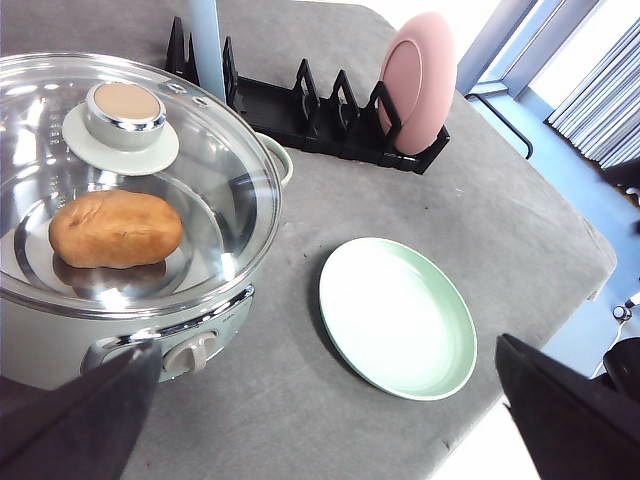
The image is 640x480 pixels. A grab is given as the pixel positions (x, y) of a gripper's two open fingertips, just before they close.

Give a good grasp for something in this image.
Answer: [[313, 248], [353, 275]]

